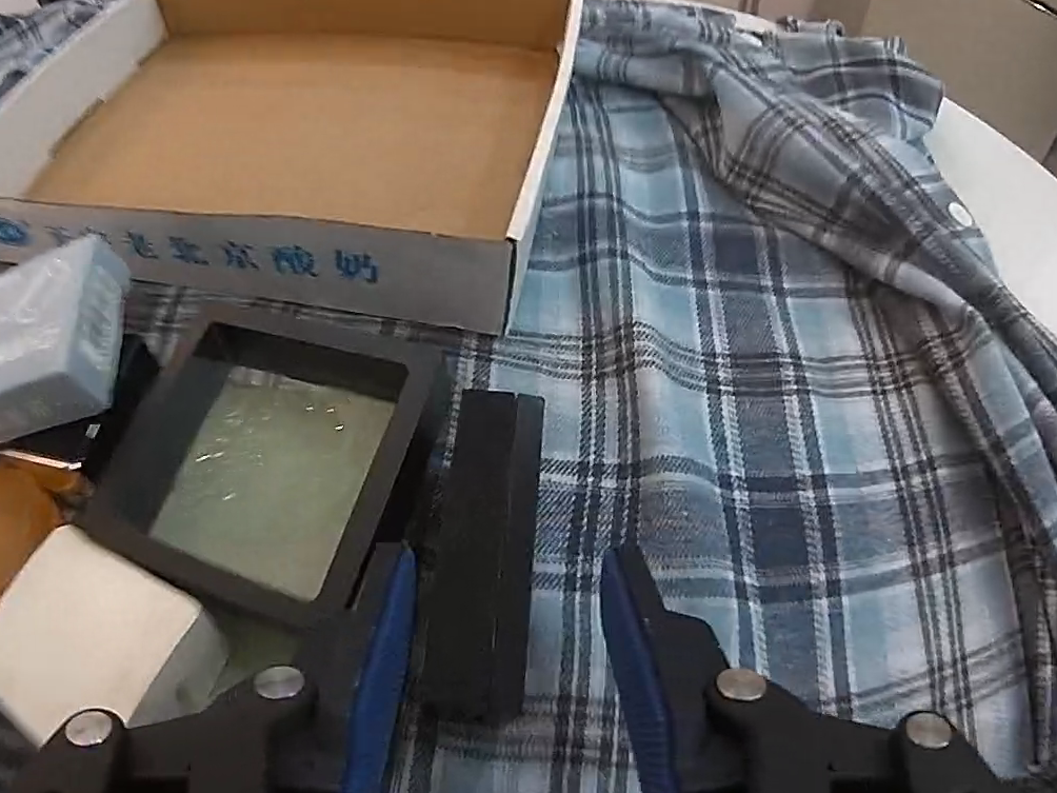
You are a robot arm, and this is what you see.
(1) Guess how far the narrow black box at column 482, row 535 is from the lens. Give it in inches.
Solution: Somewhere near 4.8in.
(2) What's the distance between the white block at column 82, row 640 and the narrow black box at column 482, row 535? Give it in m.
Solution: Estimated: 0.086m.
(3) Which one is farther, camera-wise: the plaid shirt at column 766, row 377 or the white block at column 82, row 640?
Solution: The plaid shirt is deeper.
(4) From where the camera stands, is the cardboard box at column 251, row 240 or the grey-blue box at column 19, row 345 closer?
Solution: Pretty sure it's the grey-blue box.
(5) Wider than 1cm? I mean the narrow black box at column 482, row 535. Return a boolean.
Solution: True
